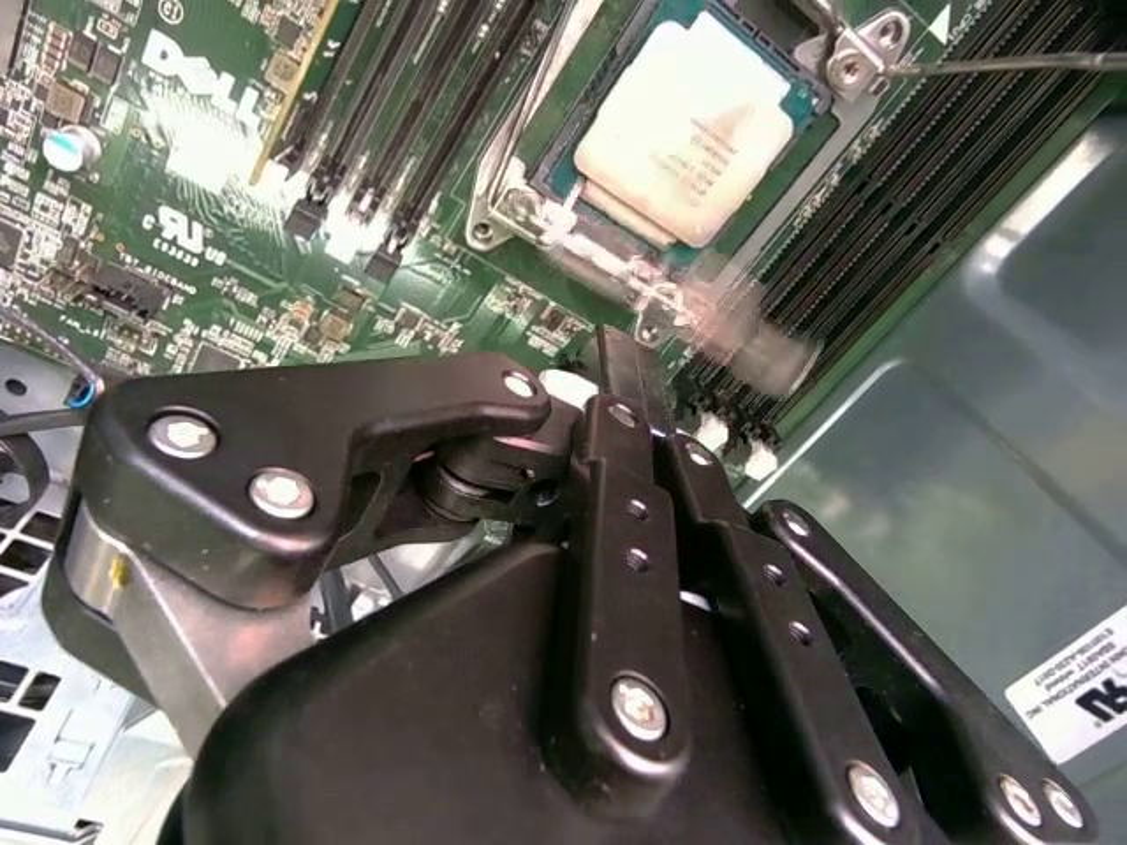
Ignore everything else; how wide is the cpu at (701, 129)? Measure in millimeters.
43 mm
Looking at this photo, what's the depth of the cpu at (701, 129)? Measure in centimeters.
16.5 cm
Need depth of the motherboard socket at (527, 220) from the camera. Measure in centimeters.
17.7 cm
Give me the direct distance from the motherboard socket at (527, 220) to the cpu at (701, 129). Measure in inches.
1.9 in
